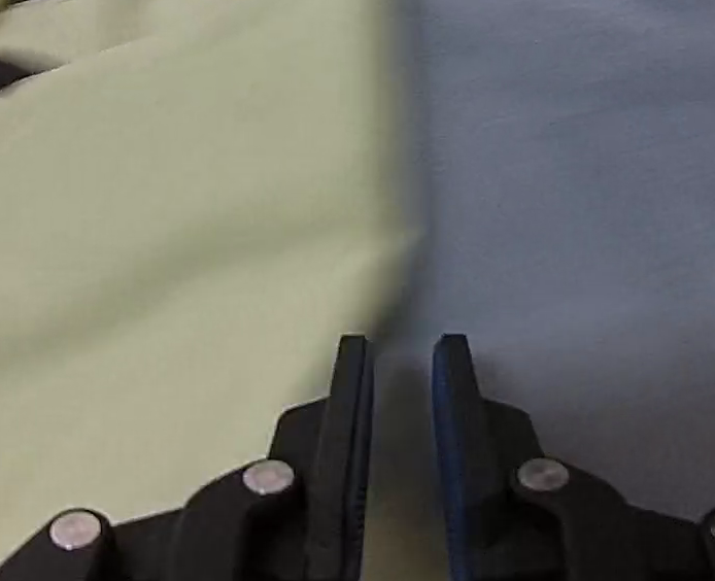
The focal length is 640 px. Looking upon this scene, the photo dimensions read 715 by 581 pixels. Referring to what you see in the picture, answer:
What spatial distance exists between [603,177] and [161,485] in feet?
0.437

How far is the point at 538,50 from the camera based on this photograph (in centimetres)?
16.7

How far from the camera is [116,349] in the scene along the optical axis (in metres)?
0.165

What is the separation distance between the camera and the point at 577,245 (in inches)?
5.65

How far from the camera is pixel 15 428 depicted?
16.9 centimetres

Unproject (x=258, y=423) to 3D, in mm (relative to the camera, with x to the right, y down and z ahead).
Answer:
(-23, 31, 141)

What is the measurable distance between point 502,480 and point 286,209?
0.309ft

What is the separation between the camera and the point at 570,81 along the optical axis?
160 mm

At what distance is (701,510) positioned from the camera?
11.2 centimetres

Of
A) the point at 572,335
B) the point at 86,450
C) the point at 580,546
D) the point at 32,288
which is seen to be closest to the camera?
the point at 580,546

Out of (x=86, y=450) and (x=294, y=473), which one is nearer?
(x=294, y=473)

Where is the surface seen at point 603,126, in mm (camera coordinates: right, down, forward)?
(64, -42, 152)

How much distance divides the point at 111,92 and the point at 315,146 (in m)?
0.096

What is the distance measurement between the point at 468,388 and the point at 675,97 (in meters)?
0.105

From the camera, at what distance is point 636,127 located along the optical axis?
0.489ft

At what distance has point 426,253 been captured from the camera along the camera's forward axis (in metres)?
0.156

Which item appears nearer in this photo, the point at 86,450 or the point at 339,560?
the point at 339,560

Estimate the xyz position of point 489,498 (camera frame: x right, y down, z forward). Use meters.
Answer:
(0.017, 0.028, 0.079)

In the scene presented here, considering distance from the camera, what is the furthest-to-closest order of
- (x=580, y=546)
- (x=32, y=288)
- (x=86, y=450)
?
1. (x=32, y=288)
2. (x=86, y=450)
3. (x=580, y=546)

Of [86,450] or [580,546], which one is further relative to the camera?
[86,450]

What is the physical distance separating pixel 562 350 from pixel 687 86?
8.2 centimetres

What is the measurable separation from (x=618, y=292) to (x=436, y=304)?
4.3 cm

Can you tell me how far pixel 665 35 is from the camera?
0.155 metres
